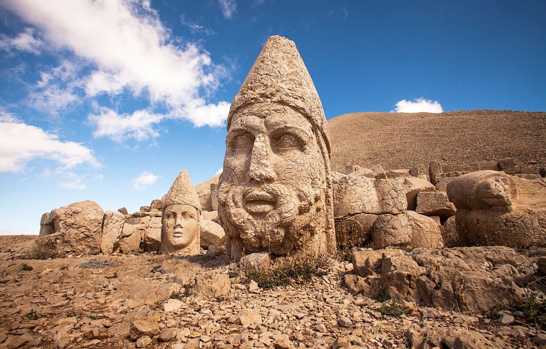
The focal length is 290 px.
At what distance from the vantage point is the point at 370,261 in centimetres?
314

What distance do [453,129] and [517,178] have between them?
1419 inches

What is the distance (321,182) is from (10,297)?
157 inches

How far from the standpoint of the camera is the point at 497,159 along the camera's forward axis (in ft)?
66.8

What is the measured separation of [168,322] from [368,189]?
3.57 m

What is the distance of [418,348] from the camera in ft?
6.12

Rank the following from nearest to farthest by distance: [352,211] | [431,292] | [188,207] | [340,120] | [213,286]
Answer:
1. [431,292]
2. [213,286]
3. [352,211]
4. [188,207]
5. [340,120]

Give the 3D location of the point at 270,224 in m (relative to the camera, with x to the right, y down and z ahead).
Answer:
(-0.03, 0.62, 3.59)

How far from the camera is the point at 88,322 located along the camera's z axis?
2.47m

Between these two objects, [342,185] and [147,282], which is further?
[342,185]

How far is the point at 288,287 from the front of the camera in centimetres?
316

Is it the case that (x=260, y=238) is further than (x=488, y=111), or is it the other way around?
(x=488, y=111)

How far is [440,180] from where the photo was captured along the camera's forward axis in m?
11.4

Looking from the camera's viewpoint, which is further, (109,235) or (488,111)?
(488,111)

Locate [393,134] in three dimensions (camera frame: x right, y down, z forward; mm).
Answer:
(17340, -5701, 41875)

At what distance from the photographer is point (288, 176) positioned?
12.4 feet

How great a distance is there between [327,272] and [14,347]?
288cm

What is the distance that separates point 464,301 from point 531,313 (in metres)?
0.41

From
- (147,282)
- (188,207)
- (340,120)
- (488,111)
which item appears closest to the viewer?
(147,282)

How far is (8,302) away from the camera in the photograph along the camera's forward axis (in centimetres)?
304

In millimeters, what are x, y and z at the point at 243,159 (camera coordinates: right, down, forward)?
(-414, -202, 4043)

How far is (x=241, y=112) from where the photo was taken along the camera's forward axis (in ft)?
13.9

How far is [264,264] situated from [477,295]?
213 centimetres
